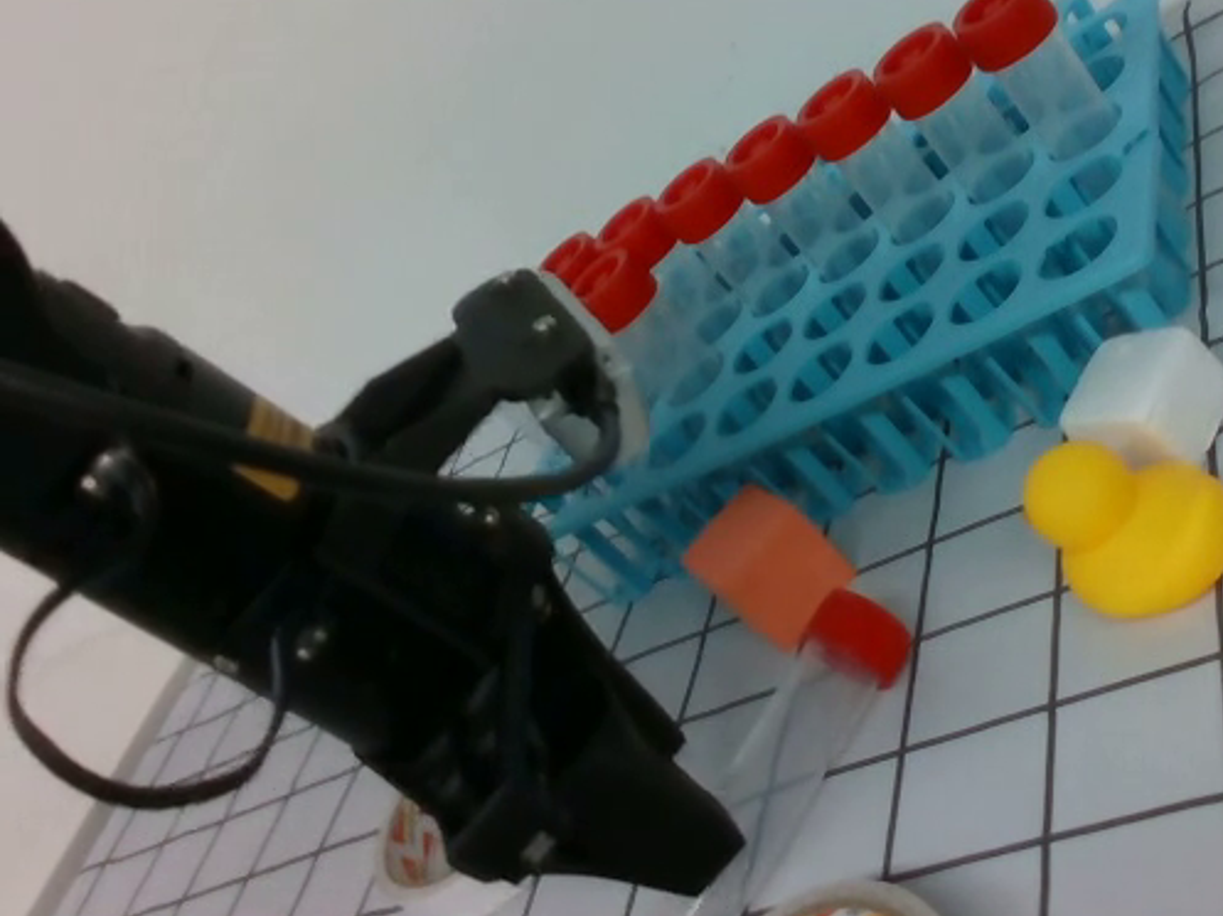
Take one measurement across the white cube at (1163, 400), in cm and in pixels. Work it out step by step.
Physical size: about 3.8 cm
Opposite edges: (1086, 364), (1218, 426)
Apparent size = sqrt((1218 - 1086)^2 + (426 - 364)^2) = 146 px
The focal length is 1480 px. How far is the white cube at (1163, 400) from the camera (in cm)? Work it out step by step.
Depth = focal length * physical size / apparent size = 1480 * 3.8 / 146 = 38.5 cm
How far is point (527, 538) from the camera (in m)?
0.339
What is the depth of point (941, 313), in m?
0.443
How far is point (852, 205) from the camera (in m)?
0.504
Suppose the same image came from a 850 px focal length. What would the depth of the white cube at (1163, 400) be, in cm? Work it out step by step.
Depth = focal length * physical size / apparent size = 850 * 3.8 / 146 = 22.1 cm
